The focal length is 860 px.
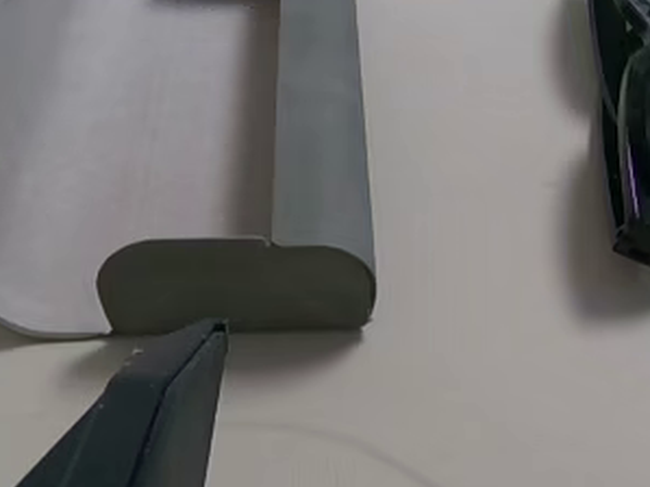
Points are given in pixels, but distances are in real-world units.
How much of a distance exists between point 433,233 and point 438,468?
0.228 ft

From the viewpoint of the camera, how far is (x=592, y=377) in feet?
0.619

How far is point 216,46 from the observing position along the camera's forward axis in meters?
0.279

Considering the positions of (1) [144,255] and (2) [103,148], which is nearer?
(1) [144,255]

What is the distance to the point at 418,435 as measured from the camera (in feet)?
0.586

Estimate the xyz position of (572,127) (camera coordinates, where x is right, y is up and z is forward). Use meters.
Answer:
(0.074, 0.034, 0.253)

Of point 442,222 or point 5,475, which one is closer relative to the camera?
point 5,475

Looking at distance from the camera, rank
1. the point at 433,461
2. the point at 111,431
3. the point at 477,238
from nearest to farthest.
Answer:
the point at 111,431, the point at 433,461, the point at 477,238

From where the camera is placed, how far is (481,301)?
205 millimetres

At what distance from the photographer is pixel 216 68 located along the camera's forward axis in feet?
0.890

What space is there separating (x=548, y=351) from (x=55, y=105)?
15.3 centimetres

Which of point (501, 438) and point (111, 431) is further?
point (501, 438)

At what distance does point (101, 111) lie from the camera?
25.8cm

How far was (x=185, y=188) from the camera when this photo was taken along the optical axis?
0.764 feet

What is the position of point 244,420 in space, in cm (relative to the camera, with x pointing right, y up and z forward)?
(-1.7, -3.8, 18.3)

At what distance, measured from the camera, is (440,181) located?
23.6cm

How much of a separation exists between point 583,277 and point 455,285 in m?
0.033

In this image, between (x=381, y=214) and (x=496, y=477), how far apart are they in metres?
0.082

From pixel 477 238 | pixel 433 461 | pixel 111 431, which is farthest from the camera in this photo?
pixel 477 238

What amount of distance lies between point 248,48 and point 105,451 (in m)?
0.203

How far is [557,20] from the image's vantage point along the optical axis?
0.295 metres

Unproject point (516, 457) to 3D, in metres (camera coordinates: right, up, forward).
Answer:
(0.040, -0.045, 0.174)

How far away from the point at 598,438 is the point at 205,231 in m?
0.109
